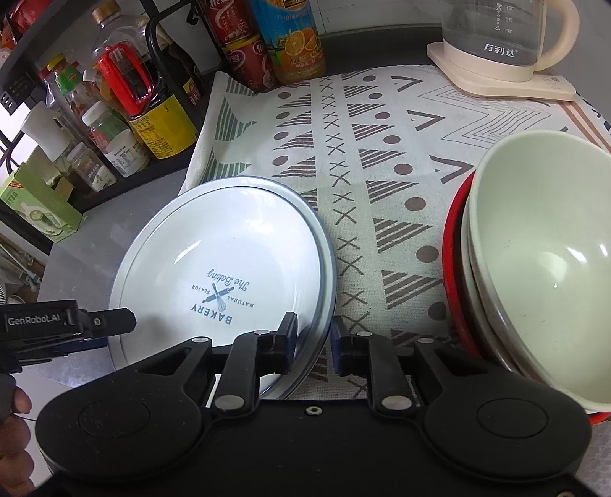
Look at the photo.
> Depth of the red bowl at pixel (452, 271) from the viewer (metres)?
0.118 metres
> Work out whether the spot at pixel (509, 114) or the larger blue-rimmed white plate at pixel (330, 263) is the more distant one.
the spot at pixel (509, 114)
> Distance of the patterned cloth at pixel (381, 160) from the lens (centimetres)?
26.2 centimetres
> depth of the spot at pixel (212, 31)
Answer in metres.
0.306 metres
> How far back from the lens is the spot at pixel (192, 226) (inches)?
8.4 inches
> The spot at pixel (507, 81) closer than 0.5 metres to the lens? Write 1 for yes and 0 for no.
1
